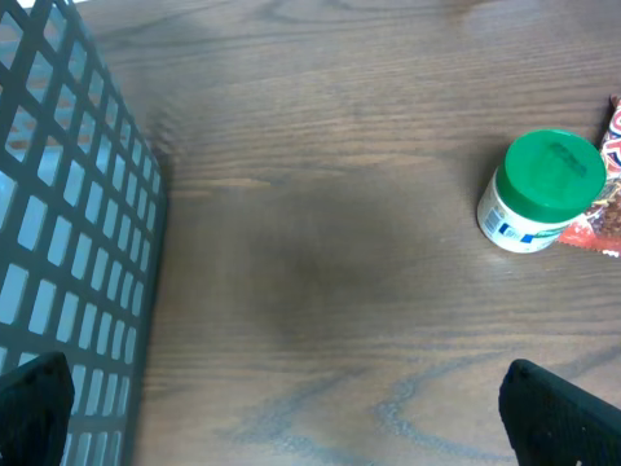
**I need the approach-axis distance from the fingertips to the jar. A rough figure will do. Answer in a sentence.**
The jar lies ahead of the gripper tips, along the gripper axis, by 20 cm.

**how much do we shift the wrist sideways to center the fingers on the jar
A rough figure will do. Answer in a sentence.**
The left/right gap between the gripper fingers and the jar measures 17 cm right.

